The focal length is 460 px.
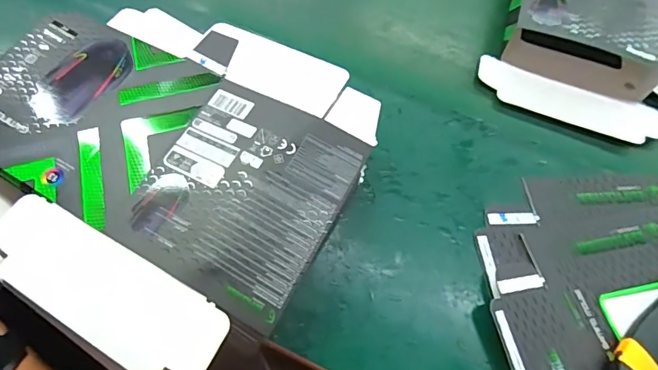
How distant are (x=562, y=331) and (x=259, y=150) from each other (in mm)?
302

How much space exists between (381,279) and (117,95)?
29.9 centimetres

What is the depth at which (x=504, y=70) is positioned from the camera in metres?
0.568

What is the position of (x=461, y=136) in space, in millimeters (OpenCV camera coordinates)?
(137, -54, 518)

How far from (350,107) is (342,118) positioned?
0.62 inches

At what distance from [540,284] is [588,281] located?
4.7cm

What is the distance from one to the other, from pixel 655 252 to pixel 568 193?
85 millimetres

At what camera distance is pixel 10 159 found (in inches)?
14.51

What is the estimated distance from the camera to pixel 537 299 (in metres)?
0.444

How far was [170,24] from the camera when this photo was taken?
0.501 meters

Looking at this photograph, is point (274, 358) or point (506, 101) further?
point (274, 358)

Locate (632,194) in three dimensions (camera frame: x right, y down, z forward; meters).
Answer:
(0.299, 0.007, 0.521)

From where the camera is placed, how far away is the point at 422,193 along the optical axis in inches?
18.86

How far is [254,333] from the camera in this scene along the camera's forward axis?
0.329 m

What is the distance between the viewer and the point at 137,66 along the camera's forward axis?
426mm

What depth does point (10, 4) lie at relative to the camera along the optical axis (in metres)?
0.478

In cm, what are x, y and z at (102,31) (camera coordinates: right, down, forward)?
(-24.0, -16.3, 44.2)

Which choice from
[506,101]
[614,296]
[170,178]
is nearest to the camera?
[170,178]

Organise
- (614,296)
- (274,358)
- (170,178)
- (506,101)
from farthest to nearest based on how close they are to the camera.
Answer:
(274,358) > (506,101) > (614,296) > (170,178)

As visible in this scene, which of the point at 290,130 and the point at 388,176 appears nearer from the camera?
the point at 290,130

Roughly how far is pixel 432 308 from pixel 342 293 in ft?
0.257

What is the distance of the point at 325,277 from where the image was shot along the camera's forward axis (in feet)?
1.368

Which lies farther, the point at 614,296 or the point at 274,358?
the point at 274,358
